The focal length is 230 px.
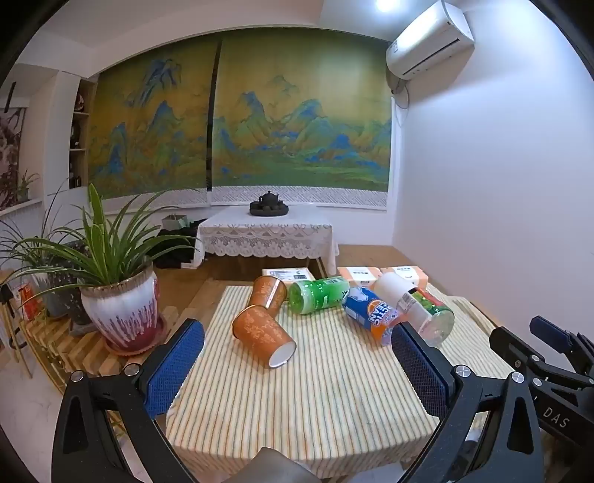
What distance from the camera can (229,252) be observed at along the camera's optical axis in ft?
3.90

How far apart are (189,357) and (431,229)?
160.7 centimetres

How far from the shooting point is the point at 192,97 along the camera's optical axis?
56.06 inches

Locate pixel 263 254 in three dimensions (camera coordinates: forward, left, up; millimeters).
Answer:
(1201, 184, -9)

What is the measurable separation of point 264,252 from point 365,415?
1024 millimetres

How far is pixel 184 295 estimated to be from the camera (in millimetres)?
1098

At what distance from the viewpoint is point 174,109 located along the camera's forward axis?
144.3 cm

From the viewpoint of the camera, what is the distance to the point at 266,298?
1.334ft

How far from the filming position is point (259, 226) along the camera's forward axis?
1152 mm

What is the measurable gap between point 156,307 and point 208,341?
11.4cm

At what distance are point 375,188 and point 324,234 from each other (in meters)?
0.93

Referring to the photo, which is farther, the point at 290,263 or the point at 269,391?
the point at 290,263

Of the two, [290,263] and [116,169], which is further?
[116,169]

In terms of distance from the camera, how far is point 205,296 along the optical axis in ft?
3.62

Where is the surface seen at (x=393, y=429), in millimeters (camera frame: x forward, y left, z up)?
(205, -119, -221)

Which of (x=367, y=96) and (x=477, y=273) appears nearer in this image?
(x=477, y=273)

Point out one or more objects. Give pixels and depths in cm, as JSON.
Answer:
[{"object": "striped tablecloth", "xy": [316, 390], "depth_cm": 27.7}, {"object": "potted plant", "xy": [119, 308], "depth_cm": 26.5}, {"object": "blue-and-orange cup", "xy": [373, 314], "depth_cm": 37.1}, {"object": "orange patterned cup", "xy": [262, 336], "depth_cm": 31.0}, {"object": "red-green label", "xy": [431, 301], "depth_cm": 34.4}, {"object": "green cup", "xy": [318, 296], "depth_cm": 43.8}]

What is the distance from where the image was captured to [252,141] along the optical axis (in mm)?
1624
